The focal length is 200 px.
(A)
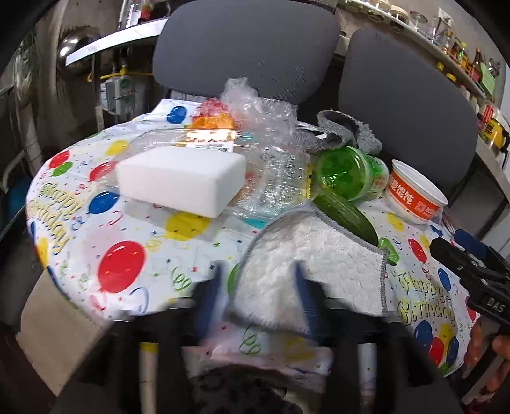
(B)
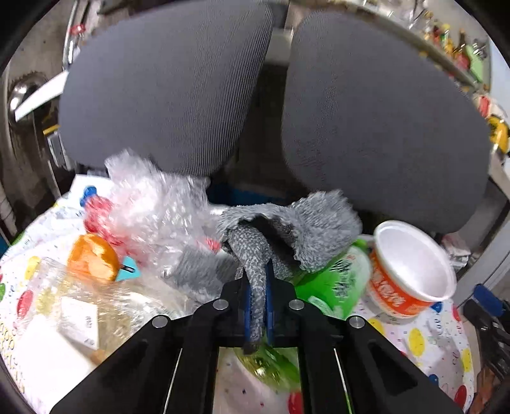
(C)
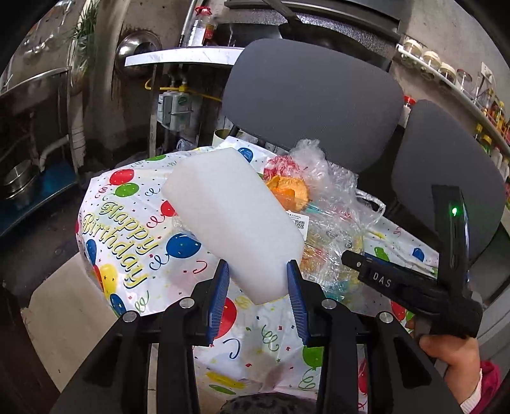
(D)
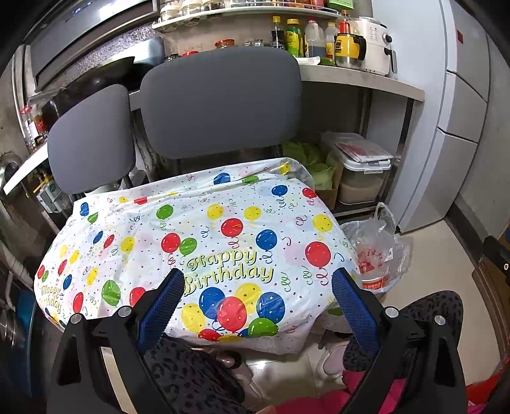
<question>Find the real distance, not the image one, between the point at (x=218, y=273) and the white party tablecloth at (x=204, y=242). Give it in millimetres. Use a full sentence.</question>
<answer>The segment joining the point at (x=218, y=273) and the white party tablecloth at (x=204, y=242) has a length of 74 mm.</answer>
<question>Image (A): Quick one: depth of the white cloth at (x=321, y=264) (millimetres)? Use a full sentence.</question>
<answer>The depth at the white cloth at (x=321, y=264) is 121 mm.</answer>
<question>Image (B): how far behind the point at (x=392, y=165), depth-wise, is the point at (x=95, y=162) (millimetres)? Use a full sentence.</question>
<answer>Taking the point at (x=392, y=165) as the reference, the point at (x=95, y=162) is farther away by 31 mm.</answer>
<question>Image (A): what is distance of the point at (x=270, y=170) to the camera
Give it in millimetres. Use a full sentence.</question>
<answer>The camera is separated from the point at (x=270, y=170) by 211 mm.</answer>
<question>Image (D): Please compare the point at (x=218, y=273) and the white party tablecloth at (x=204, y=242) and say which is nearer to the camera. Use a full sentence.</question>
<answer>Out of the point at (x=218, y=273) and the white party tablecloth at (x=204, y=242), closest to the camera is the point at (x=218, y=273).</answer>
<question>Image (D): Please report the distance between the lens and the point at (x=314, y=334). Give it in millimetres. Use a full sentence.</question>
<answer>The distance between the lens and the point at (x=314, y=334) is 589 mm.</answer>
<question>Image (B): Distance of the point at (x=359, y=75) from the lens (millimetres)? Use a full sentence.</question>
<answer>The point at (x=359, y=75) appears at a camera distance of 153 mm.</answer>
